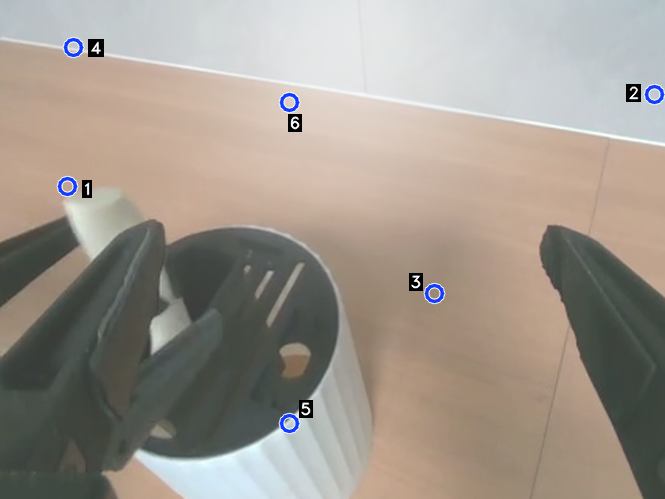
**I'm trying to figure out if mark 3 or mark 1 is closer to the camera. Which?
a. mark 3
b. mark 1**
a

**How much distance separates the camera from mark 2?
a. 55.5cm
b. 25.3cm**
a

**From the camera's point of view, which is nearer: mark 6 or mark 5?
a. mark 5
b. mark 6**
a

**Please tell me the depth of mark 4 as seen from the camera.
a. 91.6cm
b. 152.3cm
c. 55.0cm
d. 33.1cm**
a

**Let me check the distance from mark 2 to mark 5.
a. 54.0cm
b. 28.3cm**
a

